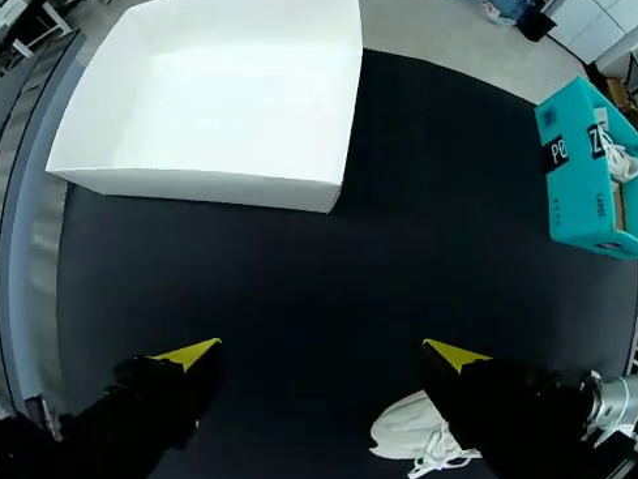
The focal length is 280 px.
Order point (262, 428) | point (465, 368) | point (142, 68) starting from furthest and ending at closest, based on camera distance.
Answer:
1. point (142, 68)
2. point (262, 428)
3. point (465, 368)

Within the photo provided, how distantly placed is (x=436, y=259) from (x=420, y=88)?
0.28 m

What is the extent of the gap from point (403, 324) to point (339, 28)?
1.510 feet

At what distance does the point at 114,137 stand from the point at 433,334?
0.59 metres

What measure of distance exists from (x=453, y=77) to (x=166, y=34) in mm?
530

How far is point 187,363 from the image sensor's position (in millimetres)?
75

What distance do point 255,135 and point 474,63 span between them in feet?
1.38

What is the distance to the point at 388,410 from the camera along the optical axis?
31.2 centimetres

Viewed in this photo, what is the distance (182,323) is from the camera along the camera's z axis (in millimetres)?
341

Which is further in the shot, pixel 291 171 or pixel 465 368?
pixel 291 171

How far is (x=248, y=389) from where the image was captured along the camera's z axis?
1.102 feet

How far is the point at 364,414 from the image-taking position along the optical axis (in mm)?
338

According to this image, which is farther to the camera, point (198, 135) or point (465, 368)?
point (198, 135)

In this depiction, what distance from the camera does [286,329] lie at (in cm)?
34.7

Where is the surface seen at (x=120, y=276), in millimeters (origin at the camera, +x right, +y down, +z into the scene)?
(-306, 56, 343)

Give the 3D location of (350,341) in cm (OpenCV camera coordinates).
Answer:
(4.1, 13.5, 34.8)

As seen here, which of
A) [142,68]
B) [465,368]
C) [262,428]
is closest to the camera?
[465,368]

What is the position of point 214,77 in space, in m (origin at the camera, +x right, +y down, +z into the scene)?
(-0.174, -0.268, 0.377)

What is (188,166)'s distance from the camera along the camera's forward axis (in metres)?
0.36

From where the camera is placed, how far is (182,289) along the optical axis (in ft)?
1.14

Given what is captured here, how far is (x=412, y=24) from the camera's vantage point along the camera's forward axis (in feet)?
1.11

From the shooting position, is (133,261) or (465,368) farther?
(133,261)

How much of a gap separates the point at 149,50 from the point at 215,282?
1.491ft
